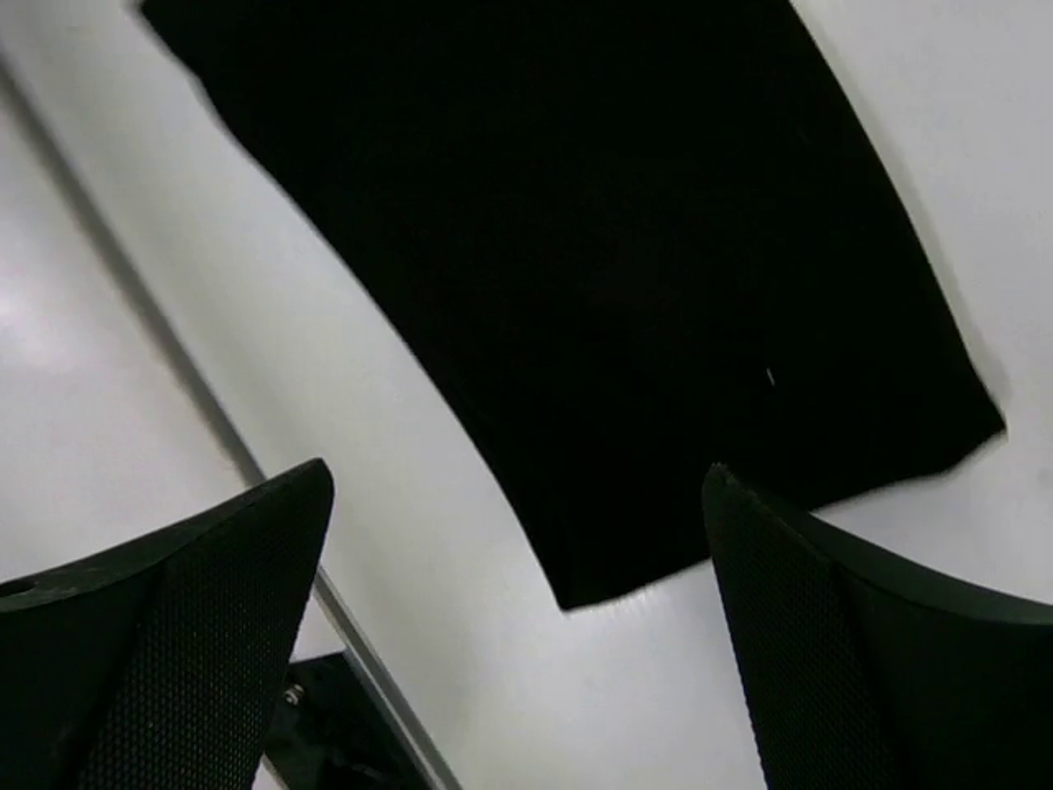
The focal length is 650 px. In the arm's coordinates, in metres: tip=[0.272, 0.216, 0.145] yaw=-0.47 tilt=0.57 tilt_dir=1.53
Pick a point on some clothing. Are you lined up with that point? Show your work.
Clothing: pixel (619, 214)
Spot straight below the gripper: (609, 332)
Gap right in the image ≈ 0.003 m
Gap up in the image ≈ 0.047 m
Image right, in the arm's axes = (cos(yaw), sin(yaw)) = (cos(-0.47), sin(-0.47)) = (0.892, -0.453)
Image up, in the arm's axes = (-sin(yaw), cos(yaw)) = (0.453, 0.892)
Move = gap right · image right + gap up · image up = 0.003 · (0.892, -0.453) + 0.047 · (0.453, 0.892) = (0.024, 0.041) m
Target = tip + move = (0.272, 0.216) + (0.024, 0.041) = (0.296, 0.257) m
Distance to move = √(0.024² + 0.041²) = 0.048 m
Lined up (within 0.02 m)? 0.048 ≥ 0.02, so no
